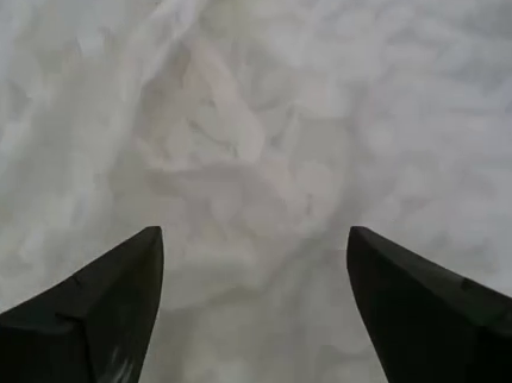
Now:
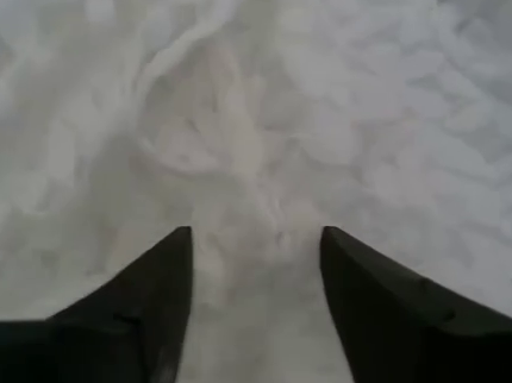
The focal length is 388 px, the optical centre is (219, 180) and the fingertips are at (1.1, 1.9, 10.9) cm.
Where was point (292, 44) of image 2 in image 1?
[266, 29]
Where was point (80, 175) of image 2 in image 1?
[100, 188]
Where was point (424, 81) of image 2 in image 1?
[400, 35]
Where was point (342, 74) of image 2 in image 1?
[319, 44]
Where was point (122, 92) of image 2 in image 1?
[123, 110]
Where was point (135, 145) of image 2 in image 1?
[144, 153]
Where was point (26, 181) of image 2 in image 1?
[57, 202]
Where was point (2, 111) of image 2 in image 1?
[26, 148]
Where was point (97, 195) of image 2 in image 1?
[119, 204]
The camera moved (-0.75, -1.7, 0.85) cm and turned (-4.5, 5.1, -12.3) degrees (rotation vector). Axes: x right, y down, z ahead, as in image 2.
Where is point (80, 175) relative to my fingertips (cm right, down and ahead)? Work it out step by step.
In image 1: (100, 188)
Lens distortion: small
Corrected for the turn = (100, 188) rotated by (4.5, -5.1, 12.3) degrees = (65, 127)
Parallax in y = 127 − 175 = -48 px
Pixels from centre = 127 − 180 = -53 px
Depth = (focal length × move down − pixels from centre × move ahead) ÷ parallax = (388 × (-1.7) − (-53) × 0.85) ÷ (-48) = (-659.6 − (-45.05)) ÷ (-48) = -614.55 ÷ (-48) = 12.8 cm
Right of the camera = (x − centre x) × depth ÷ focal length = (80 − 219) × 12.8 ÷ 388 = -4.6 cm
Down from the camera = (y − centre y) × depth ÷ focal length = (175 − 180) × 12.8 ÷ 388 = -0.2 cm
From the fingertips = (right, down, depth) − fingertips = (-4.6, -0.2, 12.8) − (1.1, 1.9, 10.9) = (-5.7, -2.1, 1.9) cm
If I closed now, would that point be between the fingertips? no
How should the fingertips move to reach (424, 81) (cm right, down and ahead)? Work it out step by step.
In image 1: (400, 35)
Lens distortion: small
Corrected for the turn = (400, 35) rotated by (4.5, -5.1, 12.3) degrees = (393, 44)
Parallax in y = 44 − 81 = -37 px
Pixels from centre = 44 − 180 = -136 px
Depth = (focal length × move down − pixels from centre × move ahead) ÷ parallax = (388 × (-1.7) − (-136) × 0.85) ÷ (-37) = (-659.6 − (-115.6)) ÷ (-37) = -544 ÷ (-37) = 14.7 cm
Right of the camera = (x − centre x) × depth ÷ focal length = (424 − 219) × 14.7 ÷ 388 = 7.8 cm
Down from the camera = (y − centre y) × depth ÷ focal length = (81 − 180) × 14.7 ÷ 388 = -3.8 cm
From the fingertips = (right, down, depth) − fingertips = (7.8, -3.8, 14.7) − (1.1, 1.9, 10.9) = (6.7, -5.7, 3.8) cm
If I closed now, would that point be between the fingertips? no
